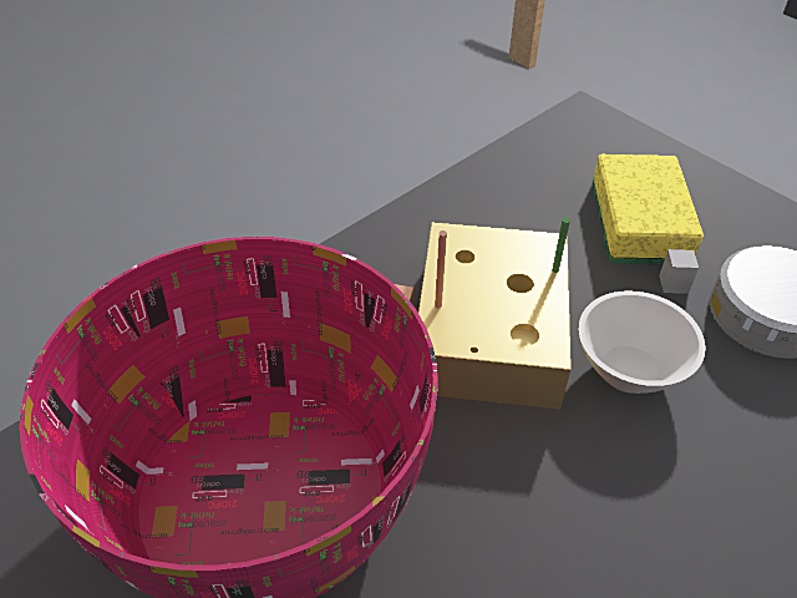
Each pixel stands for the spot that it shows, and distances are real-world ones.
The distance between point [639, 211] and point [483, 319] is 179 millimetres.
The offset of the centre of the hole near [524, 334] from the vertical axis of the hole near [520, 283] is 46 millimetres.
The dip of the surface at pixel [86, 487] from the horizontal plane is 74°.
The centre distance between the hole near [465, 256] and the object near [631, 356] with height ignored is 131 millimetres.
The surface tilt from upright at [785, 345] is 0°.
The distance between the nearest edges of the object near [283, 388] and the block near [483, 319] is 29 millimetres.
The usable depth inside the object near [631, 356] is 33 millimetres.
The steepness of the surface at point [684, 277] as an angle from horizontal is 90°.
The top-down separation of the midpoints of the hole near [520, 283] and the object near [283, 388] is 216 millimetres.
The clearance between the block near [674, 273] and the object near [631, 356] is 46 millimetres.
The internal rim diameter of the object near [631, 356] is 74 millimetres.
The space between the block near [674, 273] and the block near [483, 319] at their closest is 78 millimetres.
